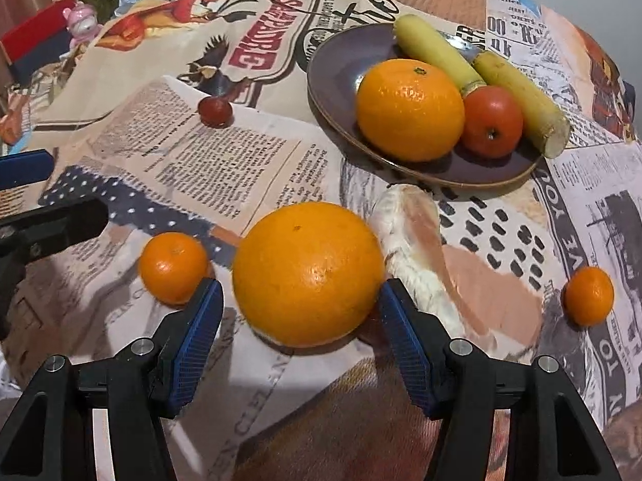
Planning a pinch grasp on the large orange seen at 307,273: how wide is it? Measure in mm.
Around 59mm, I'd say.

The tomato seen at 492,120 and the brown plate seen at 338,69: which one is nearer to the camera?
Looks like the tomato.

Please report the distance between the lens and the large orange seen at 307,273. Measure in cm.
It's about 10.5cm away.

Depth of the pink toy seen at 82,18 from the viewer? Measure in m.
0.603m from the camera.

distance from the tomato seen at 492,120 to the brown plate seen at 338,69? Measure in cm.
Straight line: 12.5cm.

